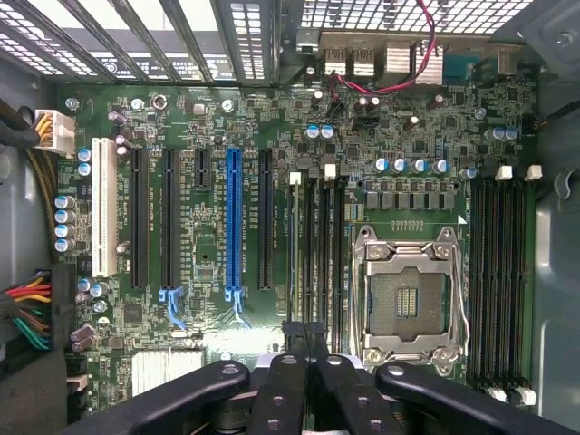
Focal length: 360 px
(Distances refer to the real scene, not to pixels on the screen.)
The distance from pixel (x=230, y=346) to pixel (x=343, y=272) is 9.1 cm.
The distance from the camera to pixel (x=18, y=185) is 20.6 cm.
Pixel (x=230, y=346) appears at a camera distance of 23.8 cm.
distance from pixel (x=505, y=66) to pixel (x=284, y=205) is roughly 16.3 cm
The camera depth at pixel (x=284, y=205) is 23.8 cm.
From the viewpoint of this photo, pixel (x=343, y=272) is 23.9 cm away.
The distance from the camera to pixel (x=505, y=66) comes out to 21.8 cm.
